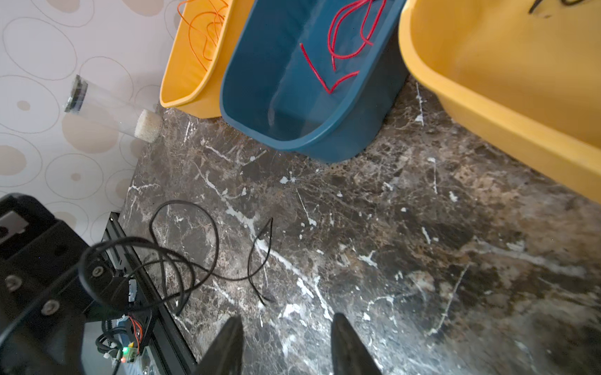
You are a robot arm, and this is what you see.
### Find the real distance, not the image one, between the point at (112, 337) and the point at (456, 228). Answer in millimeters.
Straight line: 531 millimeters.

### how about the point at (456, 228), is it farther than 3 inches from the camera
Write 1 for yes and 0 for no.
1

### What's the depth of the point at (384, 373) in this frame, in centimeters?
About 15.0 centimeters.

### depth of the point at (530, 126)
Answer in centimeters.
The depth is 8.7 centimeters.

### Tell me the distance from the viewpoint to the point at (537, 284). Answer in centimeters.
Close to 12.2 centimeters.

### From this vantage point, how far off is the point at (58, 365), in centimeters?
Approximately 8.0 centimeters.

